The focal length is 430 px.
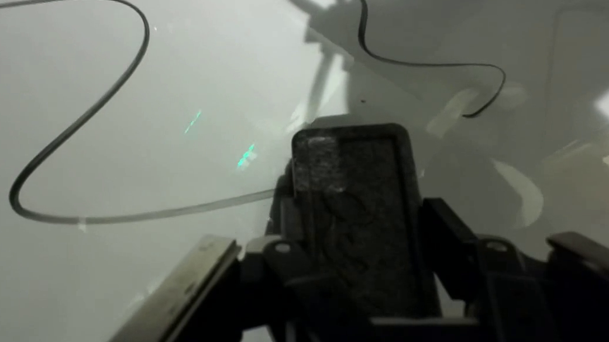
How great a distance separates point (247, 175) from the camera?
20.9 centimetres

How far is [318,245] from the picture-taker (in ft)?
0.497

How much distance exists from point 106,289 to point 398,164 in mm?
131

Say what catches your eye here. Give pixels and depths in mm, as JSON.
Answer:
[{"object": "black block", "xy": [363, 216], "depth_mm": 159}]

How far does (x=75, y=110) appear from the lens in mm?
202

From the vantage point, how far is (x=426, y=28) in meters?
0.276

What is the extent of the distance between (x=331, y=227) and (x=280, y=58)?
12.2 centimetres

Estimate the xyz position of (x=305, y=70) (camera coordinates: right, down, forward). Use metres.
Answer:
(0.000, -0.056, 0.242)

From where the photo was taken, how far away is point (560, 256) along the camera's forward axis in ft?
0.402

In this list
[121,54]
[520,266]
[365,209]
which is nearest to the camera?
[520,266]

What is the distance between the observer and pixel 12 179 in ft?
0.603

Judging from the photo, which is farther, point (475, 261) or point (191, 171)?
point (191, 171)

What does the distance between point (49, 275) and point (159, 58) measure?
11.8 centimetres

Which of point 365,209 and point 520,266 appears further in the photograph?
point 365,209

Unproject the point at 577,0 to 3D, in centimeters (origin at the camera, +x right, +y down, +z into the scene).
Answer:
(19.4, -12.1, 31.6)

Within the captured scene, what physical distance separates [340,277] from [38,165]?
143 millimetres

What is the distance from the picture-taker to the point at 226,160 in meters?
0.210

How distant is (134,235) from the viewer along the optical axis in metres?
0.186
